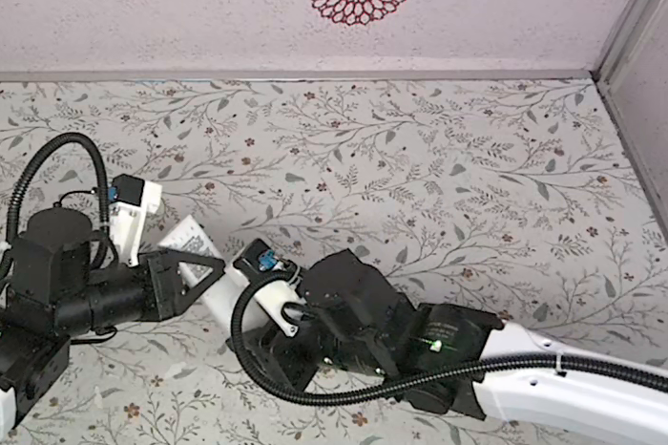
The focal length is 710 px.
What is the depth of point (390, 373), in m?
0.58
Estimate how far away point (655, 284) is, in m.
0.99
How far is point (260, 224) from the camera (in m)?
1.05
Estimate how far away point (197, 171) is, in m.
1.11
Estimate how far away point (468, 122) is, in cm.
117.4
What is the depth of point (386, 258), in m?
1.01
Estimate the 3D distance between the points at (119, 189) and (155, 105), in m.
0.50
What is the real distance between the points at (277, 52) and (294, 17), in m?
0.08
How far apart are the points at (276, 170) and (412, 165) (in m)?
0.22
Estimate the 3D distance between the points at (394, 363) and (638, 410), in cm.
18.0
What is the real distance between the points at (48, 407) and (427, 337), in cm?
51.4
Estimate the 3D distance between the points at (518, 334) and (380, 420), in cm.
36.9
